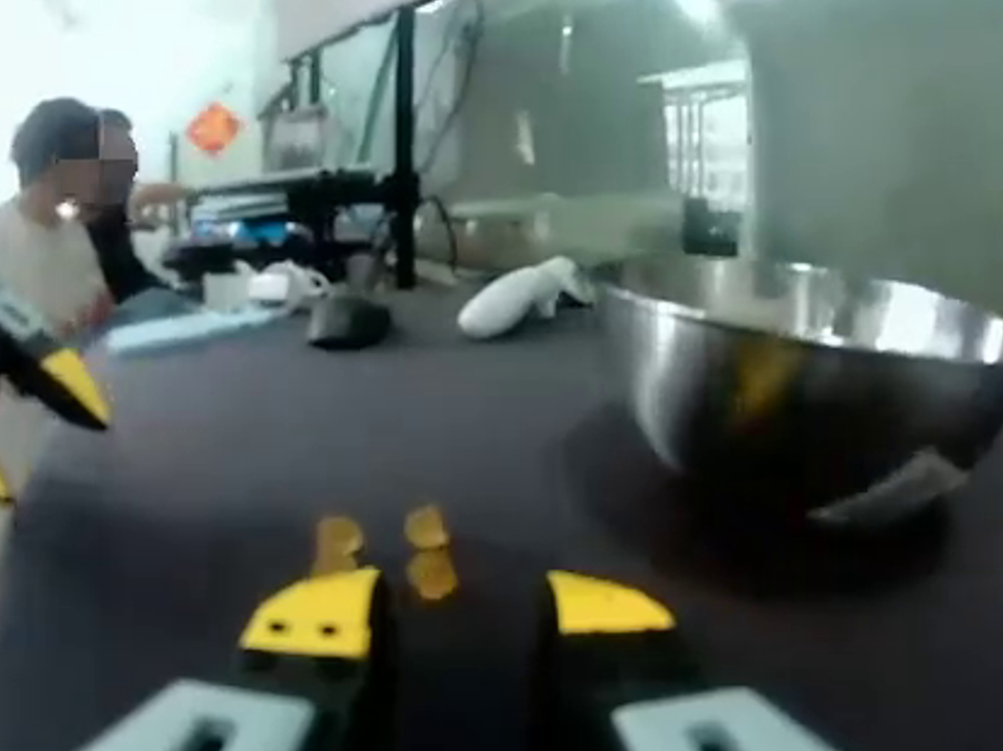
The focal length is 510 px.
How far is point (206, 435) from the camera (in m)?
0.251
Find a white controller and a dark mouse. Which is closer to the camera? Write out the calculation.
White controller: at (525, 290), depth ≈ 47.0 cm
Dark mouse: at (349, 319), depth ≈ 41.6 cm
Depths: 41.6 < 47.0
Closer: dark mouse
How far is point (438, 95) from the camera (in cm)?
114.0
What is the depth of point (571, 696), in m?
0.063
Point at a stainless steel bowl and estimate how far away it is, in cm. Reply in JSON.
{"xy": [832, 397], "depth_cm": 9.9}
